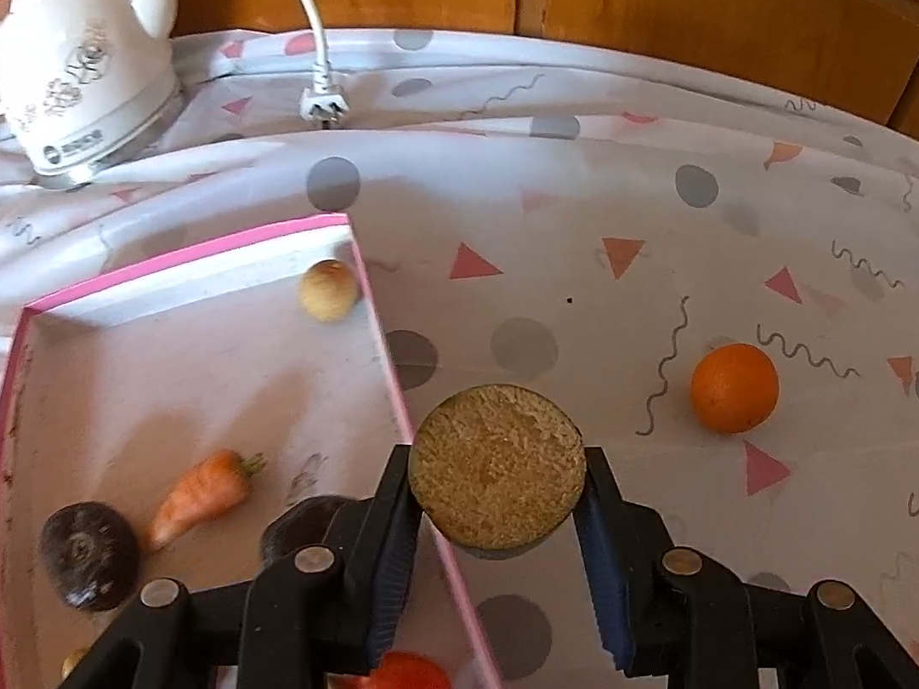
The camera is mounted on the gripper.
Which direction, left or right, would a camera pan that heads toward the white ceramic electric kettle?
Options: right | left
left
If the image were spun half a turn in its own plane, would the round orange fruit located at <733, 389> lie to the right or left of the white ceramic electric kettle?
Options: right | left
left
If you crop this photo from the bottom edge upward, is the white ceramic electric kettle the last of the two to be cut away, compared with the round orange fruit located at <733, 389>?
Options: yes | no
yes
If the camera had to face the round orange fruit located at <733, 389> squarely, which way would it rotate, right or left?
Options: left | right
right
